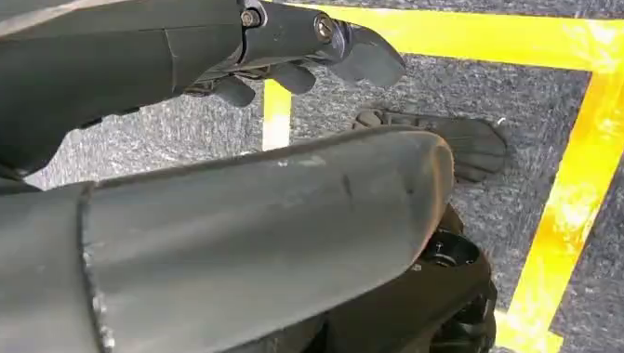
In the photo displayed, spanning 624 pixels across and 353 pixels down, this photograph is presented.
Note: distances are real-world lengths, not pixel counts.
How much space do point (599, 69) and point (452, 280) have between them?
37.1cm

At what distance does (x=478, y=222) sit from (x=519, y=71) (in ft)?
0.656

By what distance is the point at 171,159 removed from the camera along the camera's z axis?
2.578 feet

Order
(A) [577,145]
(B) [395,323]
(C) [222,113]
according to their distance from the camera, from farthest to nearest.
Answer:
(C) [222,113] → (A) [577,145] → (B) [395,323]

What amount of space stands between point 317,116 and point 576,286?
414 mm

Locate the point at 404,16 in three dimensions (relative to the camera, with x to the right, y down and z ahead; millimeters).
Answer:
(121, -211, 525)

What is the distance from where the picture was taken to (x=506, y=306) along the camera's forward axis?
55.0cm

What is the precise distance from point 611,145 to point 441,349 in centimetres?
38.6

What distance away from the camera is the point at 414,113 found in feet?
1.798

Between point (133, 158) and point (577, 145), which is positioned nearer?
point (577, 145)

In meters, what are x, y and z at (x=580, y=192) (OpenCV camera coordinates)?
(0.319, 0.019, 0.478)

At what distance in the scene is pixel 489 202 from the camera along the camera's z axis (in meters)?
0.530

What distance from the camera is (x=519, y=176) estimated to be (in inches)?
19.88

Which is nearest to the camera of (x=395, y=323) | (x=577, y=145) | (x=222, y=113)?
(x=395, y=323)

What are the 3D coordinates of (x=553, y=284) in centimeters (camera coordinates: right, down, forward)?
(31.0, 13.9, 51.5)

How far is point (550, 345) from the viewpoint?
53.4 centimetres

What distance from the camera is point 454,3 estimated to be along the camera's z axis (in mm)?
494

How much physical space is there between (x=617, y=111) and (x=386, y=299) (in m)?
0.411

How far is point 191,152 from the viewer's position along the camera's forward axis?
0.755 metres

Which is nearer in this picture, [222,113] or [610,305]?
[610,305]

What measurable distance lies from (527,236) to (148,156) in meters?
0.696

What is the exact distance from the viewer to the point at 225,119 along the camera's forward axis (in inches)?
27.39

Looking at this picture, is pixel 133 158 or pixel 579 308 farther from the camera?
pixel 133 158
